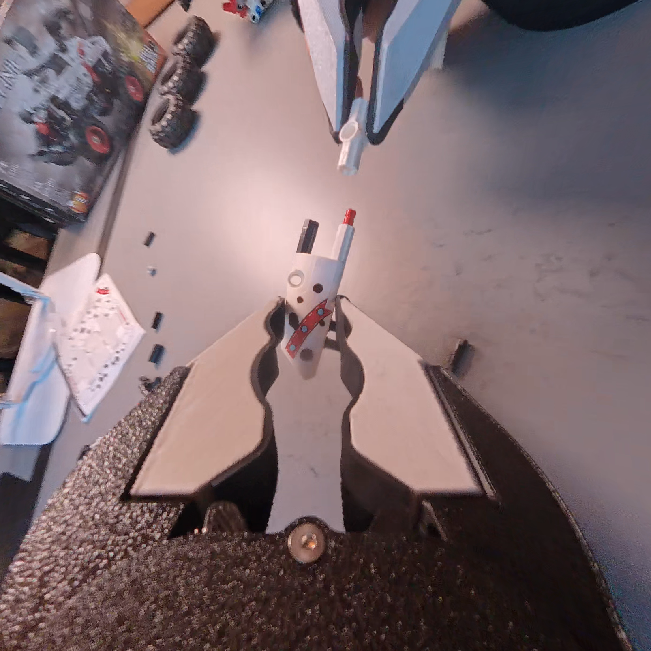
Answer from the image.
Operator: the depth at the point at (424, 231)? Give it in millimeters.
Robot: ~184 mm
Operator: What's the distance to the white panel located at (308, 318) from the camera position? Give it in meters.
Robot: ~0.143 m
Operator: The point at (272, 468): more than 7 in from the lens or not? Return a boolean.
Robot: False
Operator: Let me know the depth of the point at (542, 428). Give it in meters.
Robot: ~0.131 m
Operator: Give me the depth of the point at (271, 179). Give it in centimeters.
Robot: ~26.8 cm
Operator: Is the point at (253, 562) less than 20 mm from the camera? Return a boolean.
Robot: False
